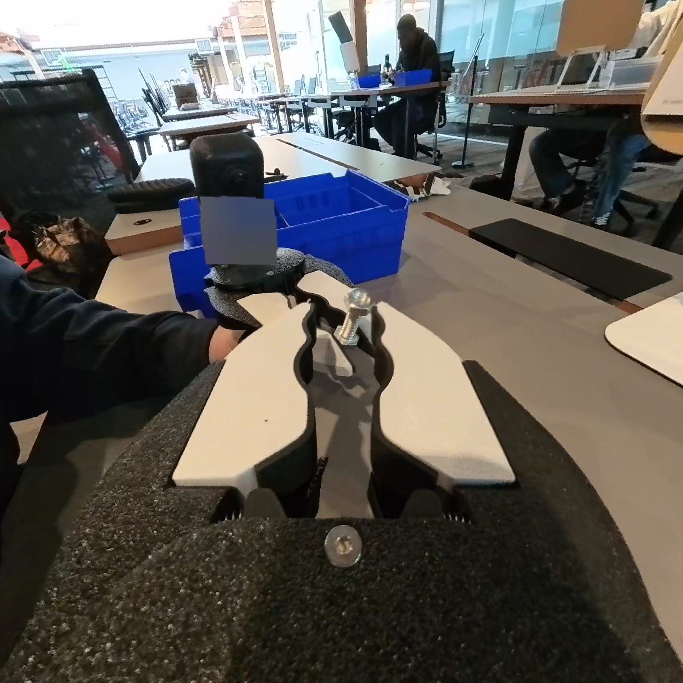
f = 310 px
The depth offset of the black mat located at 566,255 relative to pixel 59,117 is -25.0 inches.
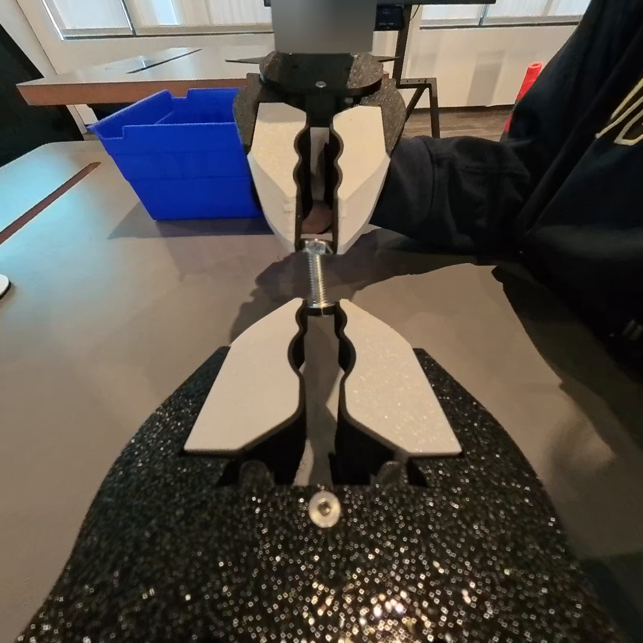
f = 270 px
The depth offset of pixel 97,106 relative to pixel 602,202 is 16.8 inches.
